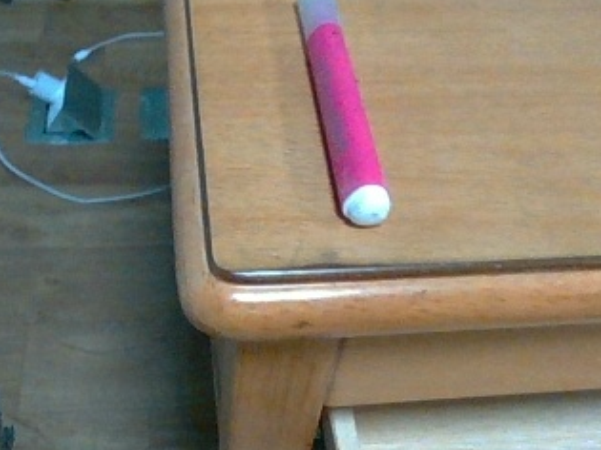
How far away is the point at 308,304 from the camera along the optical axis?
23.1 centimetres

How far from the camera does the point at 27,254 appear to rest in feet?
2.928

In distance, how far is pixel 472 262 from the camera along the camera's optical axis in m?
0.242

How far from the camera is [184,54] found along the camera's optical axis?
12.26 inches

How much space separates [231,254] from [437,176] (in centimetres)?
8.1

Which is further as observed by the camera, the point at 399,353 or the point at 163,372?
the point at 163,372

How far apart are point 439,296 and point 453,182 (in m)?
0.047

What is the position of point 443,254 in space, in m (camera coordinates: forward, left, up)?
(0.242, -0.044, -0.010)

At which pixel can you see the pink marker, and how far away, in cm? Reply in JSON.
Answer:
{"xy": [342, 102], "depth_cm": 27.0}

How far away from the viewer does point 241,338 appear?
9.21 inches

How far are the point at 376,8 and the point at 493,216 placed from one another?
13.3 cm

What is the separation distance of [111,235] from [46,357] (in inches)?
7.51

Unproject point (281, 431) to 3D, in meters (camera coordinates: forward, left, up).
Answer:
(0.311, 0.008, -0.086)

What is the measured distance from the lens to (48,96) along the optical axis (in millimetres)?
1059

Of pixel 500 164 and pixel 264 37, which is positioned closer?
pixel 500 164

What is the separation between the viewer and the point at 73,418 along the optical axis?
749mm

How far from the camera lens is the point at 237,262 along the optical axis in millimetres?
231

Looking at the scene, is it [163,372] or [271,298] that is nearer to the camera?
[271,298]
